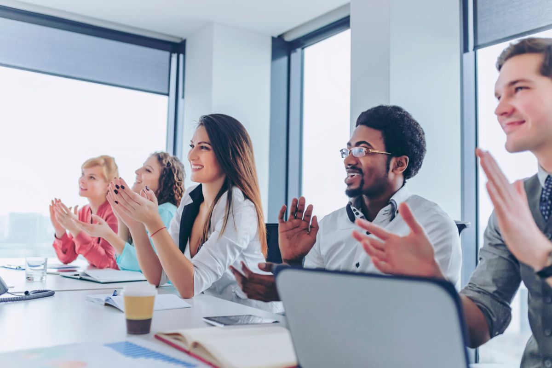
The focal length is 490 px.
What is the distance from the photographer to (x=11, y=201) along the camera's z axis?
3865 mm

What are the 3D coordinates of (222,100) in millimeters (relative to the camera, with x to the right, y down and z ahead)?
(-444, -689, 4102)

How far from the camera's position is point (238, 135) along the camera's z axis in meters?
2.26

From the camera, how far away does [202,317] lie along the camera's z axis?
138 centimetres

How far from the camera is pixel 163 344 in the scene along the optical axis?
3.56 ft

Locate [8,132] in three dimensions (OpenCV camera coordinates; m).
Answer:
(-2.08, -0.40, 3.85)

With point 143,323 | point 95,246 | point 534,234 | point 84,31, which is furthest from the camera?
point 84,31

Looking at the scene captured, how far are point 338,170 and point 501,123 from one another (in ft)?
8.58

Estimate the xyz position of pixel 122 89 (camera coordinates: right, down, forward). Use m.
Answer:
(-1.38, -0.85, 4.43)

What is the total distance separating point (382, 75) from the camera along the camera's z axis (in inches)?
113

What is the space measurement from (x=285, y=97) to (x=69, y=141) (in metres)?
1.87

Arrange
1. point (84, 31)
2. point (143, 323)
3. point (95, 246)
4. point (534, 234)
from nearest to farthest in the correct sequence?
point (534, 234) < point (143, 323) < point (95, 246) < point (84, 31)

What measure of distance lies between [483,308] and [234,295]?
1.15 meters

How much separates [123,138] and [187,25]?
1126 millimetres

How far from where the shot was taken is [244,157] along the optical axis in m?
2.26

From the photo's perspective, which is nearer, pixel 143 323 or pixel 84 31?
pixel 143 323

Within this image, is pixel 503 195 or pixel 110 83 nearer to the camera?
pixel 503 195

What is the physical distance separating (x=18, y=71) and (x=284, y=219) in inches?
125

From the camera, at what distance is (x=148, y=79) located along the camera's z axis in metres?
4.52

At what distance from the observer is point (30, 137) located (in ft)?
12.9

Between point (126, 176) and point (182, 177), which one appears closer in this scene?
point (182, 177)

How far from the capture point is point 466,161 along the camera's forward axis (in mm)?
2979

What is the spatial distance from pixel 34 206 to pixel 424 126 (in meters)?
3.03
